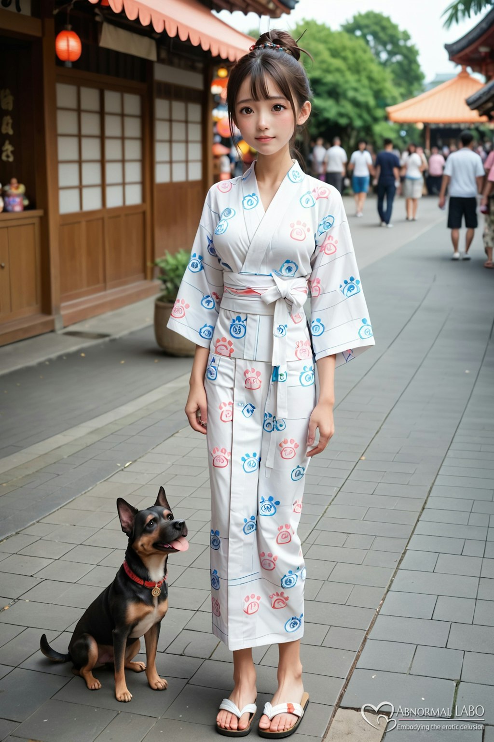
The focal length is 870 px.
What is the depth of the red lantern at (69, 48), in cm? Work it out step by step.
Opposite edges: (57, 34), (79, 58)
Real size ~ 31.2 cm
Apparent size = sqrt((79 - 57)**2 + (58 - 34)**2) = 33 px
Distance from the camera = focal length * real size / apparent size = 870 * 31.2 / 33 = 822.5 cm
